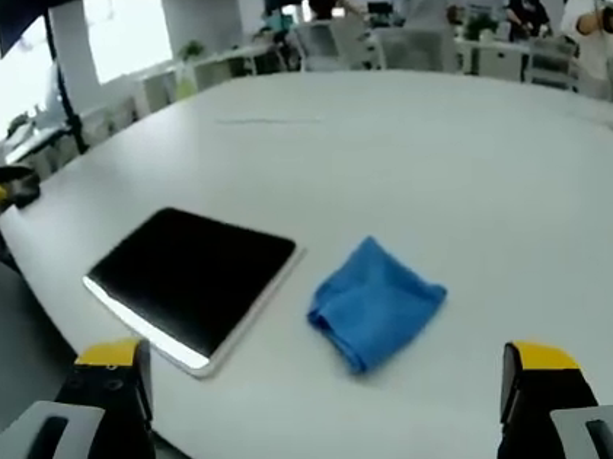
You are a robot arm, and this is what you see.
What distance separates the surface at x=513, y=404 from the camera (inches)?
2.7 inches

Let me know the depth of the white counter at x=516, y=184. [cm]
34.2 centimetres

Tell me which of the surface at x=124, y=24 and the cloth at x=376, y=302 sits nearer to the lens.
the cloth at x=376, y=302

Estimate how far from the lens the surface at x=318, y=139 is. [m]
0.533 metres

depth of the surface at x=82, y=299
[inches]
10.9 inches

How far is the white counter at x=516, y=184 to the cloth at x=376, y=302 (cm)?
28.2 centimetres

